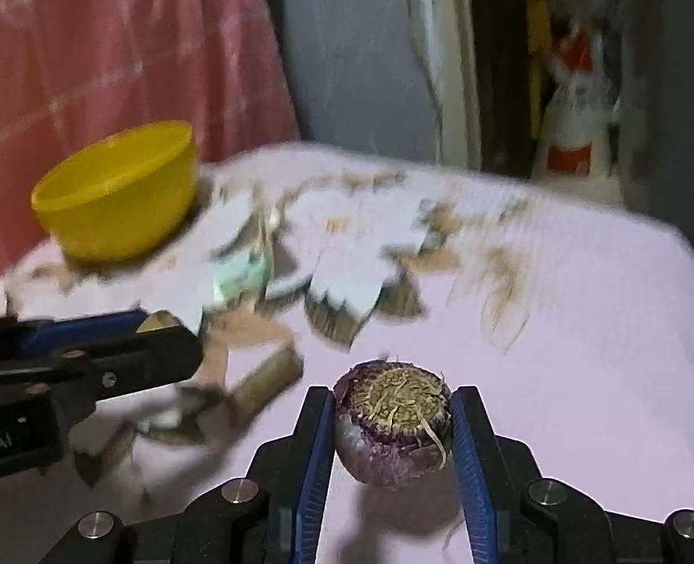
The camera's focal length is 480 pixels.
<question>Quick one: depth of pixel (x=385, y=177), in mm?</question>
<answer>~309 millimeters</answer>
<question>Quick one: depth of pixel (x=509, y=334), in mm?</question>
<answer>~182 millimeters</answer>
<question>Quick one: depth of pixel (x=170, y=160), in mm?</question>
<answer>~305 millimeters</answer>
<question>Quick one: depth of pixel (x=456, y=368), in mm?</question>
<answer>~177 millimeters</answer>
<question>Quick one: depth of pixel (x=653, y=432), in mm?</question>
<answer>~133 millimeters</answer>
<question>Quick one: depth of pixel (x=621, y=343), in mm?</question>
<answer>~167 millimeters</answer>
